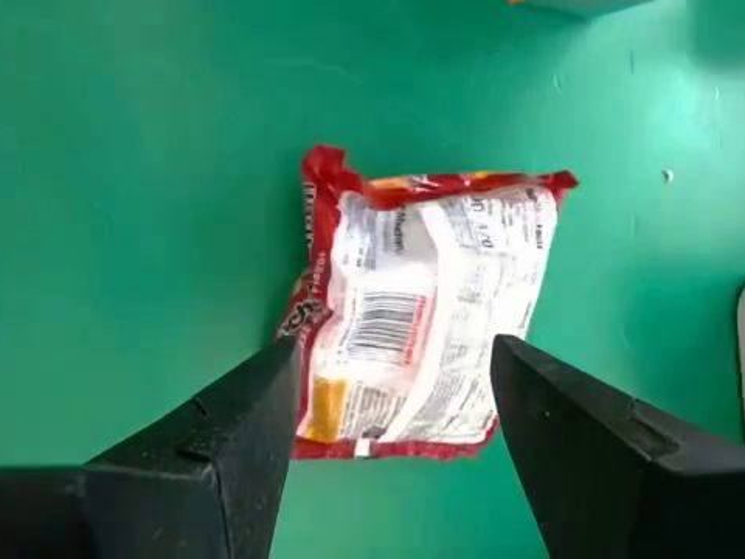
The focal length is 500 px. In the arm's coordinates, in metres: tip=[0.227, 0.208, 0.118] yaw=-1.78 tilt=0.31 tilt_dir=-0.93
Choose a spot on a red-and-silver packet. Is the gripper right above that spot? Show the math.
Red-and-silver packet: pixel (419, 317)
Going straight down, the gripper lands at: (343, 298)
Offset right in the image: about 0.029 m
Offset up in the image: about -0.007 m
Image right, in the arm's axes = (cos(yaw), sin(yaw)) = (cos(-1.78), sin(-1.78)) = (-0.208, -0.978)
Image up, in the arm's axes = (-sin(yaw), cos(yaw)) = (0.978, -0.208)
Move = offset right * image right + offset up * image up = 0.029 * (-0.208, -0.978) + (-0.007) * (0.978, -0.208) = (-0.013, -0.027) m
Goal = tip + move = (0.227, 0.208) + (-0.013, -0.027) = (0.214, 0.181) m
Length of the move = sqrt((-0.013)^2 + (-0.027)^2) = 0.030 m
Lined up (within 0.02 m)? 0.030 >= 0.02, so no
